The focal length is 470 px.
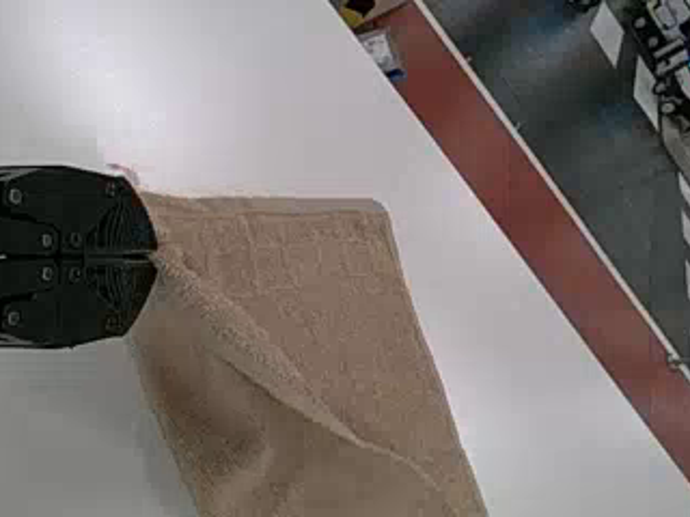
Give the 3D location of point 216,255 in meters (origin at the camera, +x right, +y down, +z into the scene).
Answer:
(-0.083, -0.002, 0.296)

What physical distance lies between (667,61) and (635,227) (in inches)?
192.87

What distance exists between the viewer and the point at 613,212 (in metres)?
3.555

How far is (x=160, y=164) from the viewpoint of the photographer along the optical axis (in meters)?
0.299

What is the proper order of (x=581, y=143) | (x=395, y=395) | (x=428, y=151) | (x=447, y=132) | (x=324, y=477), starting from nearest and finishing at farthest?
(x=324, y=477), (x=395, y=395), (x=428, y=151), (x=447, y=132), (x=581, y=143)

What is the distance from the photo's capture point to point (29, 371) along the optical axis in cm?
21.3

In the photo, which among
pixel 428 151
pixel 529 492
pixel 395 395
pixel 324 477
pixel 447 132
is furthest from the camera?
pixel 447 132

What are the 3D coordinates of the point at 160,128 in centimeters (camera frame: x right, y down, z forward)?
(-12.6, -8.9, 30.9)

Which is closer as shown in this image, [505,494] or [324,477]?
[324,477]

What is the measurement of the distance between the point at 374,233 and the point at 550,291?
2329 millimetres

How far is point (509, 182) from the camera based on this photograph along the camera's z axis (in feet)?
8.679

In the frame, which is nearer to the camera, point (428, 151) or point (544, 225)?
point (428, 151)

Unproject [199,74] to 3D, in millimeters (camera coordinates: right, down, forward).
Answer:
(-111, -141, 348)

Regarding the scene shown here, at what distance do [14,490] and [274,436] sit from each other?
13.3cm

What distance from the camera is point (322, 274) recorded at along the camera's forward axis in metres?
0.352

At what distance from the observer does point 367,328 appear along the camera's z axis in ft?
1.189

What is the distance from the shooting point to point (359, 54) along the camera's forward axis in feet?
1.643

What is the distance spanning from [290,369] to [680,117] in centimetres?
754.1

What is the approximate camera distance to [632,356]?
9.354 feet

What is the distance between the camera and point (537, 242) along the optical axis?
8.496ft

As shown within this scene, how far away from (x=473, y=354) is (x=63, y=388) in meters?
0.340

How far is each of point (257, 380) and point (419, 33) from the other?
272.3cm
